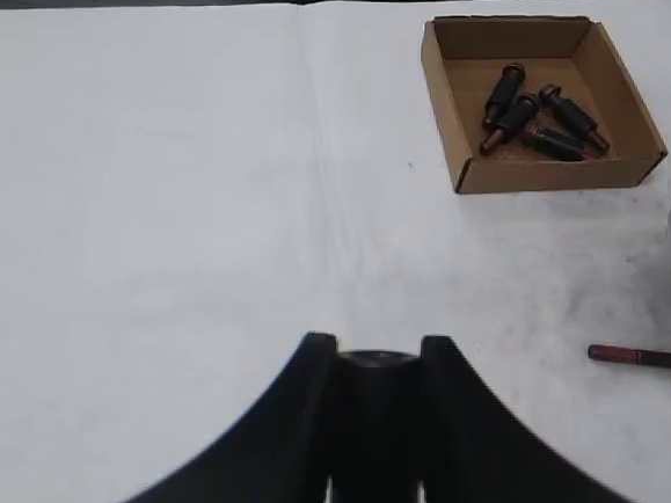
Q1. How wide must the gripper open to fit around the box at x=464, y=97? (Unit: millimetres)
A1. 162 mm.

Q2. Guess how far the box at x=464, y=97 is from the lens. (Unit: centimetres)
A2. 48.6 cm.

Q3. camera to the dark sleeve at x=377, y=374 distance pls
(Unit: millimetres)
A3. 105 mm.

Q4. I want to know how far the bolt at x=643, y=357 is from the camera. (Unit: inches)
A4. 14.1 in.

